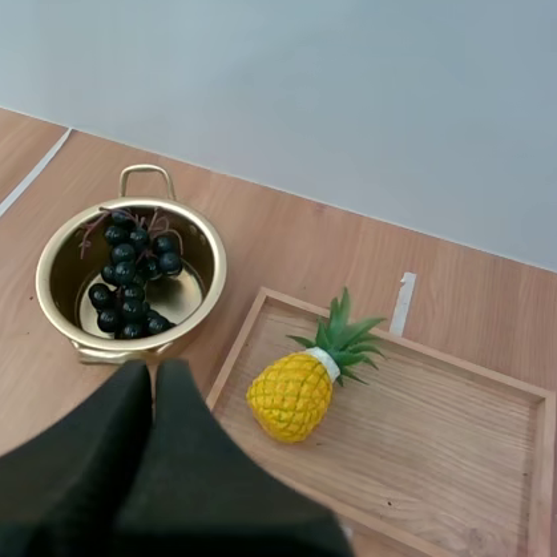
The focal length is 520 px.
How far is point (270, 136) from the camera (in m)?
0.55
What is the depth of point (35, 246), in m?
0.56
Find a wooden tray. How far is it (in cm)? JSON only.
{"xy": [430, 457], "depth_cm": 40.5}
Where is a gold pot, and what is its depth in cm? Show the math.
Pixel: (185, 298)
Endpoints: (60, 331), (200, 214)
Size in pixels = sqrt((200 - 60)**2 + (331 - 214)**2) = 182 px
True size ~ 16.3 cm
Depth = focal length * true size / size in pixels = 520 * 16.3 / 182 = 46.6 cm
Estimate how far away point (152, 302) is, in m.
0.50
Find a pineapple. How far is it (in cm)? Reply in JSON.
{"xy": [287, 398], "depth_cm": 38.0}
